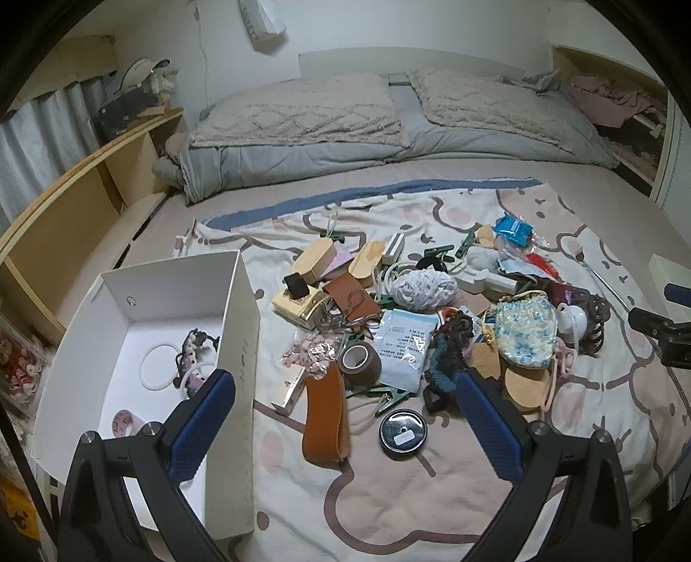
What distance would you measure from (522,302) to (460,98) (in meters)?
0.815

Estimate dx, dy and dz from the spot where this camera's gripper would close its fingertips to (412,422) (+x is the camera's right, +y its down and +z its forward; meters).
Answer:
(0.067, 0.089, 0.104)

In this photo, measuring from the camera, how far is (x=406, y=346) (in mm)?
284

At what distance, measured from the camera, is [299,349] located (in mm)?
318

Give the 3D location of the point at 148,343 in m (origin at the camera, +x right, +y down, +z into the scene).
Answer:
(-0.304, 0.073, 0.328)

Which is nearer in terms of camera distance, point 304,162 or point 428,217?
point 428,217

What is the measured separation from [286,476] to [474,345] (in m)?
0.247

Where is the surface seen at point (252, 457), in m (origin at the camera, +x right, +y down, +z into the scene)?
(-0.097, 0.170, 0.233)

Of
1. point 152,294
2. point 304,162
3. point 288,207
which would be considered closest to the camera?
point 152,294

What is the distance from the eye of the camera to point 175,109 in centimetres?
74.1

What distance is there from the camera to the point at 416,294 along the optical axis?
0.308 metres

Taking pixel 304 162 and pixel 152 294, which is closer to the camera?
pixel 152 294

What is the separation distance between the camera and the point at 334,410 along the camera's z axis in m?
0.241

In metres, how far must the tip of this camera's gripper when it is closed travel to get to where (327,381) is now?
0.151

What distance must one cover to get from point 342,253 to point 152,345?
340 mm

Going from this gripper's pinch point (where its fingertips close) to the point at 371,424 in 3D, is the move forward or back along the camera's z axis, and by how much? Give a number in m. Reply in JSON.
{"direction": "forward", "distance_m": 0.120}

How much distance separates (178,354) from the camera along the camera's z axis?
304mm

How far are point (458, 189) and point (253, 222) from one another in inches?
17.23

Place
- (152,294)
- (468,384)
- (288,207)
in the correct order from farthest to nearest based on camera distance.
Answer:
(288,207), (152,294), (468,384)

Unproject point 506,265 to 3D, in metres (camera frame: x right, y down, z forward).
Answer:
(0.230, -0.044, 0.323)

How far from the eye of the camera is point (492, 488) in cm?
17.7

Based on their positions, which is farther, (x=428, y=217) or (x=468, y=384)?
(x=428, y=217)

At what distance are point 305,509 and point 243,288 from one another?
0.253 metres

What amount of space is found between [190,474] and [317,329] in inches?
10.89

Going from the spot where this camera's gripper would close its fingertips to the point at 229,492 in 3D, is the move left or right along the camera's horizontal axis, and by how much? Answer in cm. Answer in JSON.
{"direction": "left", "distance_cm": 9.0}

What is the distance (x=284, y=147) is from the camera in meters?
0.675

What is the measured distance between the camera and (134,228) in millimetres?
606
